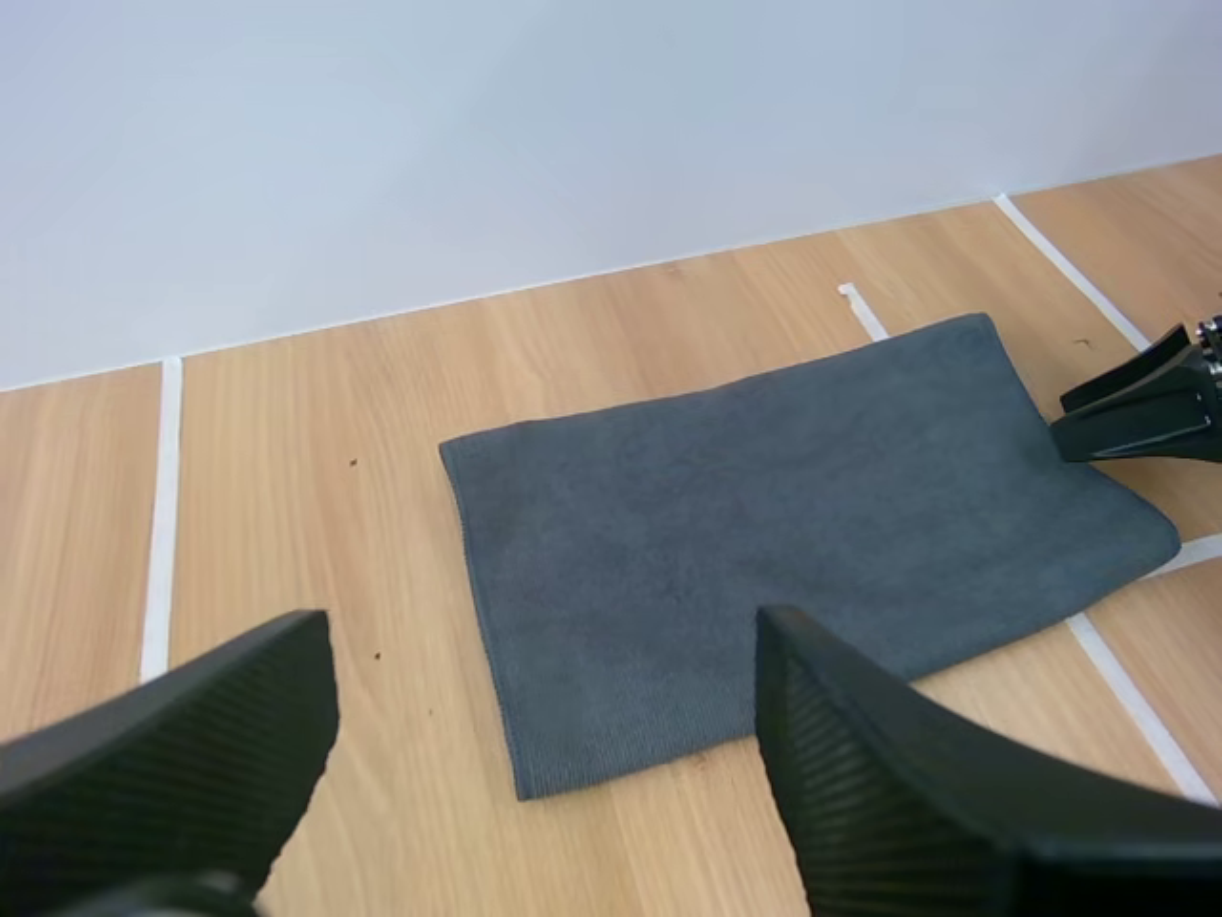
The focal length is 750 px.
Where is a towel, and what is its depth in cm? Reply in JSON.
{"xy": [785, 526], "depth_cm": 39.3}
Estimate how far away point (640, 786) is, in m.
0.326
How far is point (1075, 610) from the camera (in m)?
0.365
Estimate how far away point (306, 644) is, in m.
0.109
